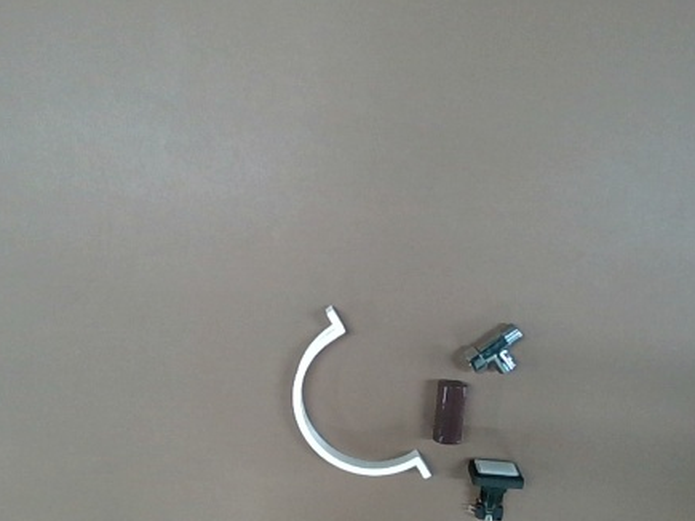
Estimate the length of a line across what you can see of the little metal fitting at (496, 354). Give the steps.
Physical size ≈ 5.8 cm
Edges: (474, 370), (523, 336)
Size in the image = √((523 − 474)² + (370 − 336)²) = 60 px
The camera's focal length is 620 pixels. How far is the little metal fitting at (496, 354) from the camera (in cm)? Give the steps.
Depth = focal length × physical size / size in the image = 620 × 5.8 / 60 = 59.9 cm
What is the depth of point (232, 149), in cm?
60.3
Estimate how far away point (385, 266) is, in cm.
61.8
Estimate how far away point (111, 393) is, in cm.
64.7
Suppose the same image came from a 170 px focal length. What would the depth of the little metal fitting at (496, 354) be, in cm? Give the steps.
Depth = focal length × physical size / size in the image = 170 × 5.8 / 60 = 16.4 cm
